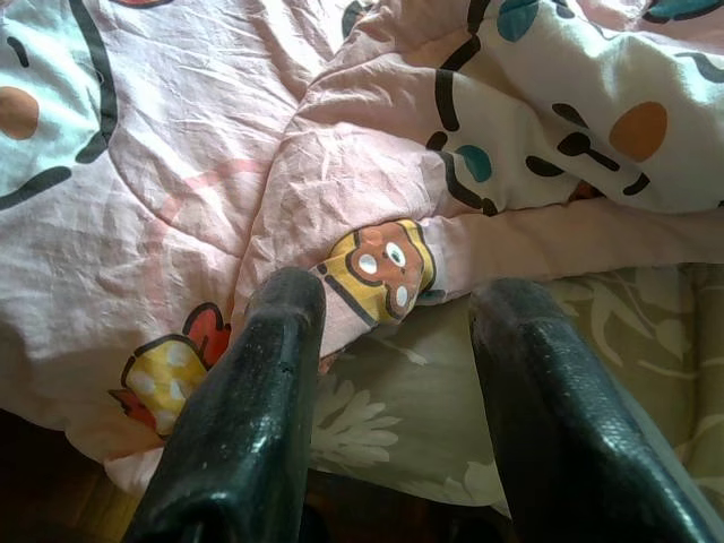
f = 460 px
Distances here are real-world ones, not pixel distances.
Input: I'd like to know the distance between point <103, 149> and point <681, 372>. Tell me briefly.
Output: About 0.409m.
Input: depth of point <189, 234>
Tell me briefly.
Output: Somewhere near 0.273m.
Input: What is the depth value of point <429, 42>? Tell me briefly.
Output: I'd say 0.273m.
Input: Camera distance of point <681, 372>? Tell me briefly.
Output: Looks like 0.310m.
